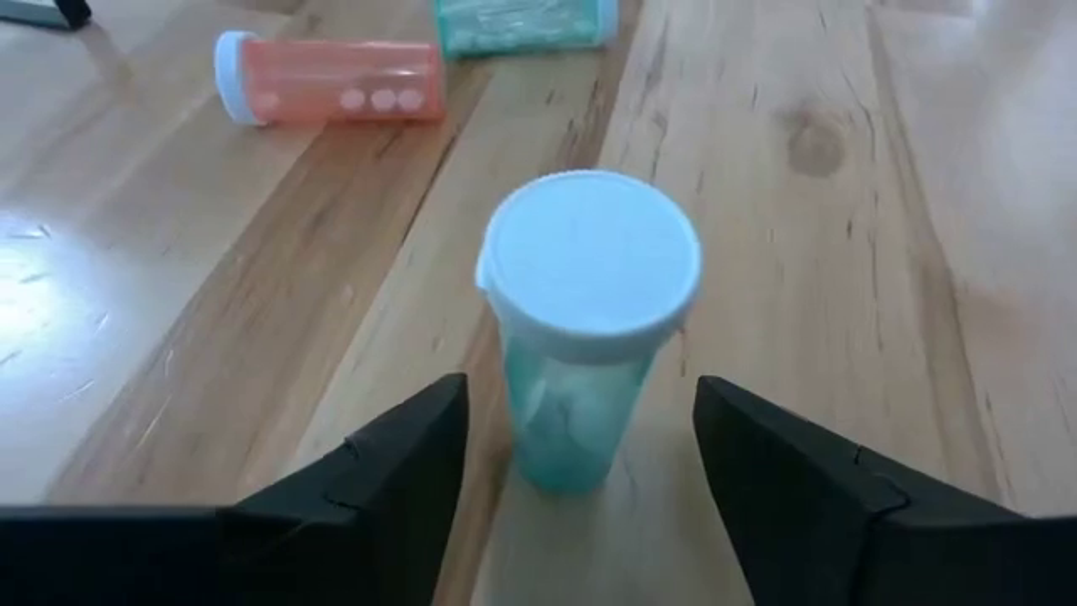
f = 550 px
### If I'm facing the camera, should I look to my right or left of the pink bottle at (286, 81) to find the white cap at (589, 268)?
left

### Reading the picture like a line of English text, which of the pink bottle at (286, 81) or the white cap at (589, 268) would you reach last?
the white cap

